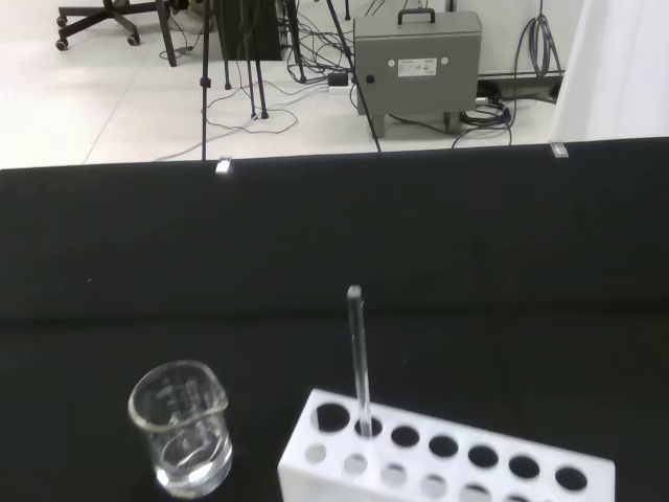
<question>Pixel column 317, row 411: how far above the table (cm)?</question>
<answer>About 8.2 cm.</answer>
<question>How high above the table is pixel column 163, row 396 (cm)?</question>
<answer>About 6.5 cm.</answer>
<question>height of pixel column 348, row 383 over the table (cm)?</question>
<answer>About 0.0 cm.</answer>
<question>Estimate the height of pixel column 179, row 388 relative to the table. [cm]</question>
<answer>About 6.6 cm.</answer>
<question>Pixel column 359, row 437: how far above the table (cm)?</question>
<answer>About 8.7 cm.</answer>
